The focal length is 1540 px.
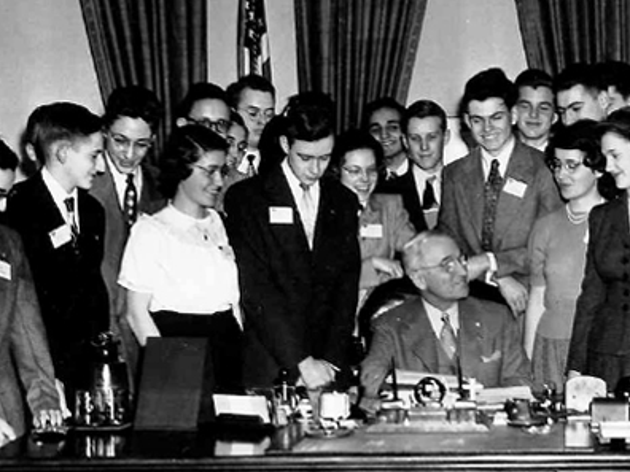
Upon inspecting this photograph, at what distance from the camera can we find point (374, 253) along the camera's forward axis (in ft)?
20.9

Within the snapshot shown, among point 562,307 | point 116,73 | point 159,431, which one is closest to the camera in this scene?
point 159,431

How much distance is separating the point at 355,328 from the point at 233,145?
1.15 meters

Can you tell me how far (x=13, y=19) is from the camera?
9135mm

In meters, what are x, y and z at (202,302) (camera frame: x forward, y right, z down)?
(5.48, -0.40, 0.24)

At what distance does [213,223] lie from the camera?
18.4ft

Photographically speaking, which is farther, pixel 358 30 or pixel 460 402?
pixel 358 30

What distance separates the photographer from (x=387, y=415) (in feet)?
15.3

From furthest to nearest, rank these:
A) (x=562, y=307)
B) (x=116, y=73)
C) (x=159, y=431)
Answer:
(x=116, y=73)
(x=562, y=307)
(x=159, y=431)

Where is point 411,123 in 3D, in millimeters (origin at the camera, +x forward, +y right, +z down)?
(6774, 424, -496)

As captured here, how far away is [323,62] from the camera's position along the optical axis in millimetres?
8918

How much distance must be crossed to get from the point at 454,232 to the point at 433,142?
0.61m

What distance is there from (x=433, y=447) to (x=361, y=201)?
2191 millimetres

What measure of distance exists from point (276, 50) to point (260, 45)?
0.64 meters

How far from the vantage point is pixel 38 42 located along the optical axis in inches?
360

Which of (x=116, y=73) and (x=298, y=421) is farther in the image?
(x=116, y=73)

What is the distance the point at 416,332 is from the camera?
207 inches

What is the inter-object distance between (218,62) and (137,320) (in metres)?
4.03

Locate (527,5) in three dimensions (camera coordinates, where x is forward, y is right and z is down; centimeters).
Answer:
(895, 124, -134)

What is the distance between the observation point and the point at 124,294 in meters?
5.62

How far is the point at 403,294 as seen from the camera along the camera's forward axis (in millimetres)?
5491

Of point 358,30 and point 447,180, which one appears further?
point 358,30

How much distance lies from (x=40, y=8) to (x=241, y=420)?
16.5ft
